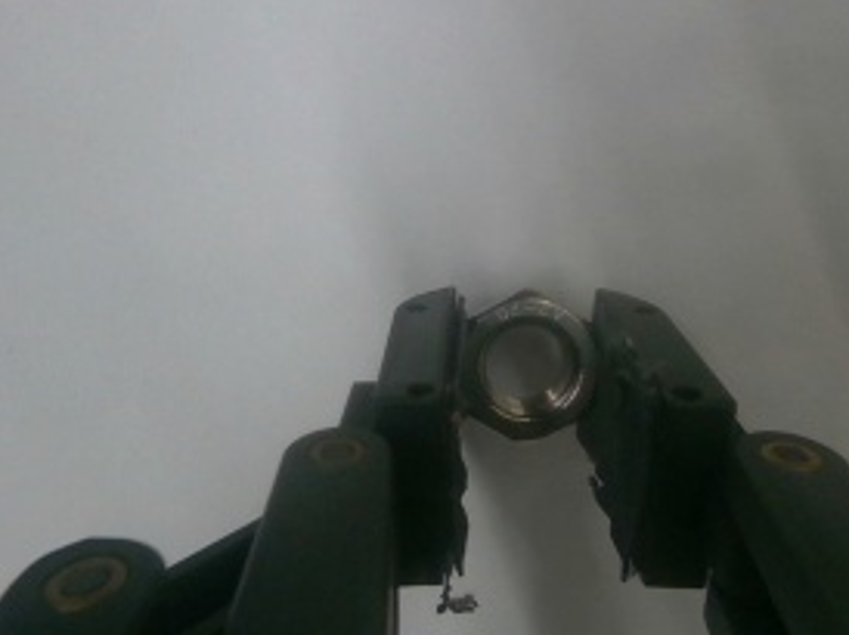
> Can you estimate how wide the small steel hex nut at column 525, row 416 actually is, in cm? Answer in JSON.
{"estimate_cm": 1.7}
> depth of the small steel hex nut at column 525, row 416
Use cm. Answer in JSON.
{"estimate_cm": 8.8}
